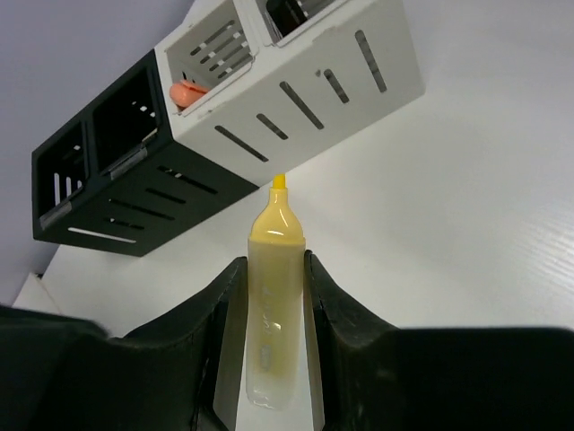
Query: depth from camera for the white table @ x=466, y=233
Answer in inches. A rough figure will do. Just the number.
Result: 11
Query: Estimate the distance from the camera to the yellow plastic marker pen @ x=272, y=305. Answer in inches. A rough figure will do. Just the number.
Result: 6
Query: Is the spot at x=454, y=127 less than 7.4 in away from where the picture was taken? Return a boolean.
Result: False
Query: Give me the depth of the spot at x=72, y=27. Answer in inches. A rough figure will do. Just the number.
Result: 18
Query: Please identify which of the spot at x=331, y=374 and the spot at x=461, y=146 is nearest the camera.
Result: spot at x=331, y=374
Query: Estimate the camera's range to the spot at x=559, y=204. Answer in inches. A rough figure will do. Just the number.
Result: 10
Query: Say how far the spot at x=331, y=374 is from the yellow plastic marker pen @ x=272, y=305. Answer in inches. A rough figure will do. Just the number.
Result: 4
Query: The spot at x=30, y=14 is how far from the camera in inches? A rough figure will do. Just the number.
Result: 17
